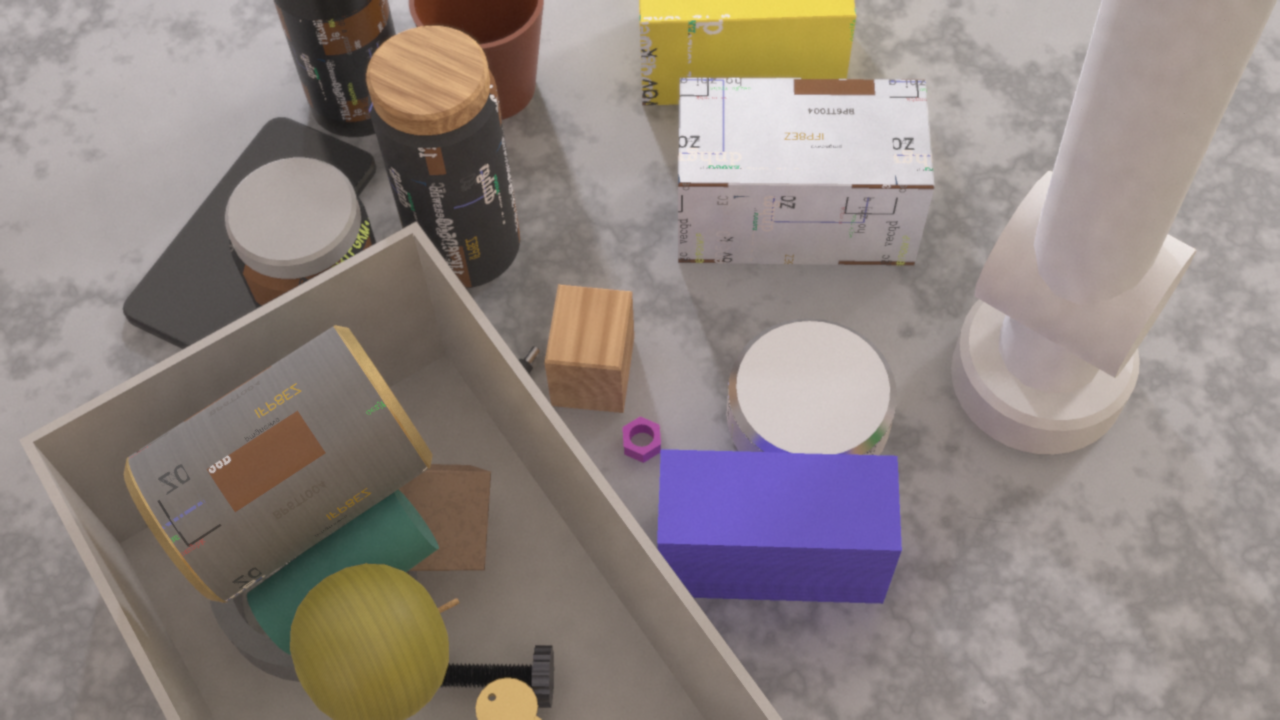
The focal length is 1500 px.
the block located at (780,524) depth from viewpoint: 68 centimeters
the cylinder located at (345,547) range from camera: 65 centimeters
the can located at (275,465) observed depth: 61 centimeters
